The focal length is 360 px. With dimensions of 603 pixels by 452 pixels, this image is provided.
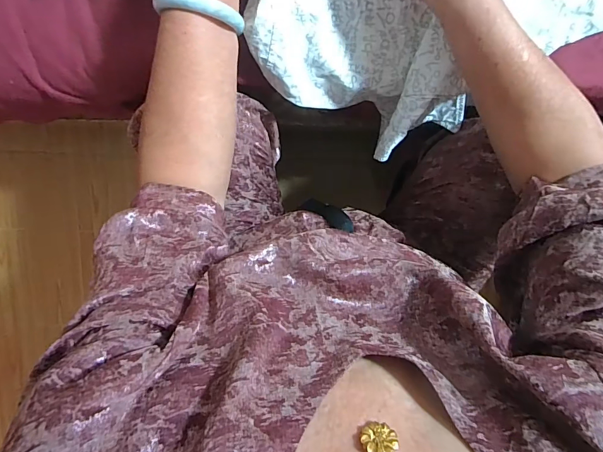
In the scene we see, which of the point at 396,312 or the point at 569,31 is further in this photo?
the point at 569,31

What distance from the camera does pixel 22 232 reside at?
2.917 ft

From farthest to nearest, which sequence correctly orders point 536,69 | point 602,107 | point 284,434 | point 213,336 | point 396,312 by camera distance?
point 602,107, point 536,69, point 396,312, point 213,336, point 284,434

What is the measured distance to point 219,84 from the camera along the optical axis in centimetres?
32.0

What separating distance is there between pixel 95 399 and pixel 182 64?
25.1cm

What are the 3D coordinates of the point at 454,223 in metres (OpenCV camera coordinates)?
(0.184, -0.003, 0.436)

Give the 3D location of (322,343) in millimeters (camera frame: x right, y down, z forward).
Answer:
(15, 83, 257)

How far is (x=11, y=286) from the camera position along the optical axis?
909 millimetres

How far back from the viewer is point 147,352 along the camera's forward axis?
0.206 metres

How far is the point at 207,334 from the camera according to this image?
0.253 meters

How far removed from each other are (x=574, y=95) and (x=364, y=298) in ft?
0.830

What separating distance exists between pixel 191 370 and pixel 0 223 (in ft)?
3.019

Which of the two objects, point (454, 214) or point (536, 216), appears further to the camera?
point (454, 214)

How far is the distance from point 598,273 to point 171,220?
33.0 cm

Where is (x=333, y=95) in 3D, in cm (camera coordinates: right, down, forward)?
(3.9, -15.6, 43.5)

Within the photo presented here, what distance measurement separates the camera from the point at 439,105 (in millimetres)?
447

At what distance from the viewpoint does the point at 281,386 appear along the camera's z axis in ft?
0.726

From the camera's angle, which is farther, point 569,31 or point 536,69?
point 569,31

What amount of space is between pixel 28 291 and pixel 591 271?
44.05 inches

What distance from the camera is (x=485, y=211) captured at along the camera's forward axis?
412 millimetres

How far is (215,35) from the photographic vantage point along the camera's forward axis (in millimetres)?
307

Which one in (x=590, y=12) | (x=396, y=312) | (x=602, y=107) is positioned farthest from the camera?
(x=602, y=107)

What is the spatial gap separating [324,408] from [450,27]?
331 mm
